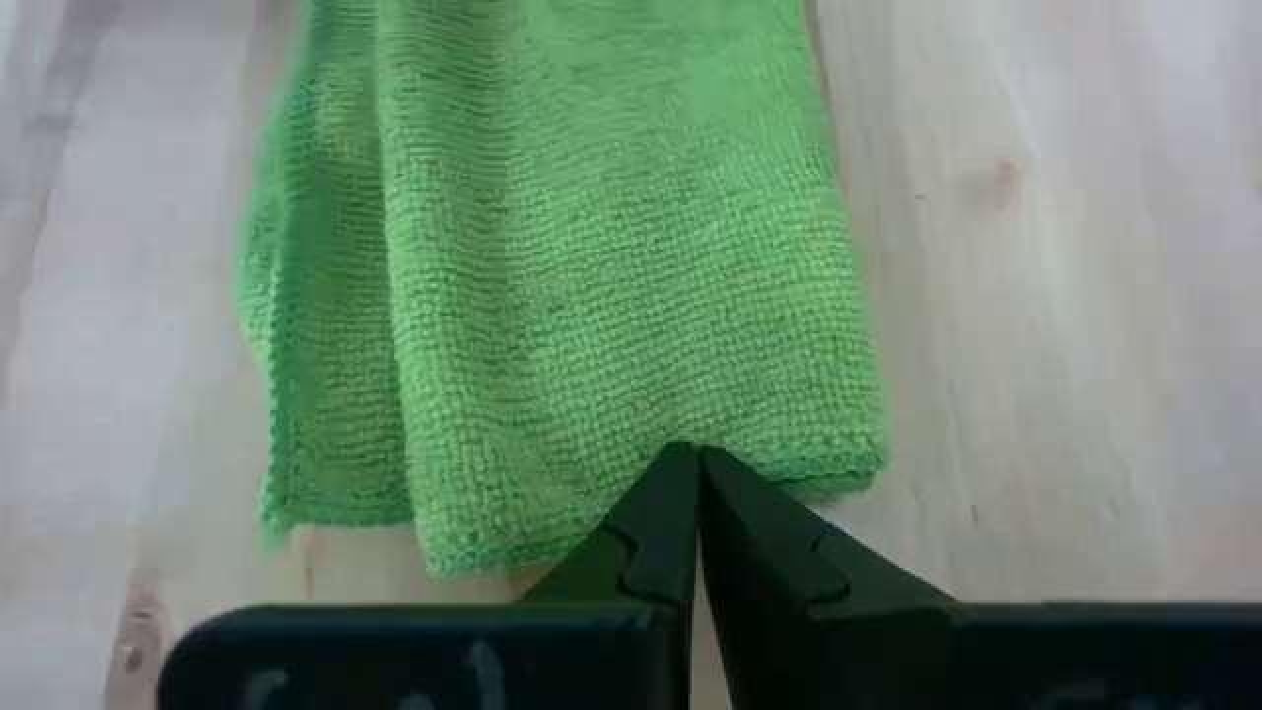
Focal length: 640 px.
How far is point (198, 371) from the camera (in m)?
0.118
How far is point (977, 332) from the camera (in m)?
0.121
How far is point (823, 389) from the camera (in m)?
0.105
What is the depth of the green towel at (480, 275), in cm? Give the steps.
Real span ≈ 10.8 cm
Edge pixels: (240, 302), (844, 235)
Span in the image = sqrt((844 - 240)^2 + (302 - 235)^2) = 608 px
Distance = focal length * real span / span in the image = 640 * 10.8 / 608 = 11.4 cm
